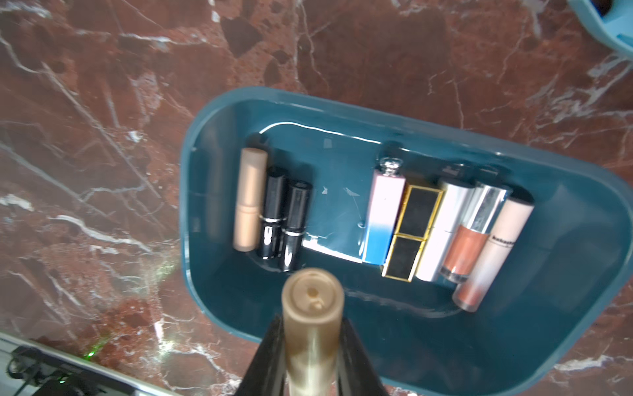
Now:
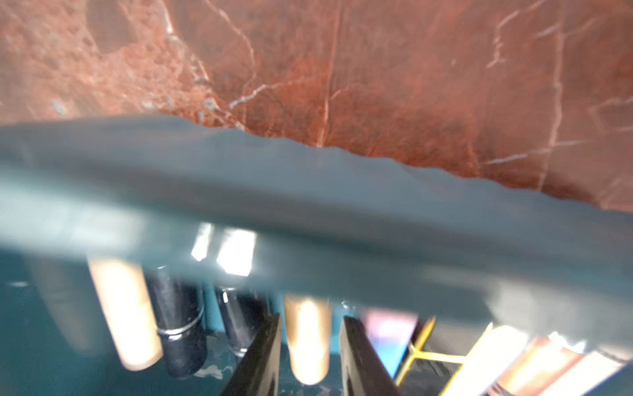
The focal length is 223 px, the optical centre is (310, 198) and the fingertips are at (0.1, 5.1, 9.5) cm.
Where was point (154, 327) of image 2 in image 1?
[260, 215]
